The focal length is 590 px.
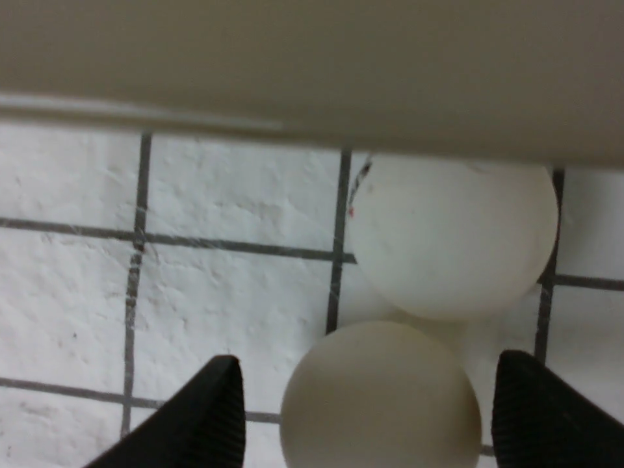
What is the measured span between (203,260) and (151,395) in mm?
35

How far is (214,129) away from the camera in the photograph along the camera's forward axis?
5.1 centimetres

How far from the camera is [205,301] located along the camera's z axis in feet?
0.47

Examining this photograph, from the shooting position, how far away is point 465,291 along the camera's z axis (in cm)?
10.6

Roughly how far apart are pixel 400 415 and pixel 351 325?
3.3 centimetres

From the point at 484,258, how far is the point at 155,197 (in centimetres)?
8.2

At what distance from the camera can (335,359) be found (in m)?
0.12

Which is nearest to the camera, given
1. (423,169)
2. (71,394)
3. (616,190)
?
(423,169)

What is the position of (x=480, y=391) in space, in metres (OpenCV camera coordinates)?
(0.039, 0.036, 0.134)

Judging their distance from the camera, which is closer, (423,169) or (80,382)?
(423,169)

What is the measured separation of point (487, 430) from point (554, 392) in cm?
4.4

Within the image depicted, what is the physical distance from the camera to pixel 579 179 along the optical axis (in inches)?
5.11

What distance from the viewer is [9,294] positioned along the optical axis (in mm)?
151

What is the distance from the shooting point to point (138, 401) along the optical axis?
0.480 feet

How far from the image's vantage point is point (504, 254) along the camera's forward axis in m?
0.10

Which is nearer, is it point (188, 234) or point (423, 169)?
point (423, 169)

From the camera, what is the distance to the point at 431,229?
0.10 m

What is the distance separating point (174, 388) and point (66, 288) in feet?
0.12

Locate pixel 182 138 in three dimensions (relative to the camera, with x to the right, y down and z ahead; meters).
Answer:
(-0.031, -0.023, 0.144)

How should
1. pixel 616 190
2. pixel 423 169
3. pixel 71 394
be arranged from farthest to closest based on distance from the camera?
pixel 71 394 → pixel 616 190 → pixel 423 169

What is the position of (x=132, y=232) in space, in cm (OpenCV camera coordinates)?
(-4.3, 0.0, 14.6)

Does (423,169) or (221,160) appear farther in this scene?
(221,160)
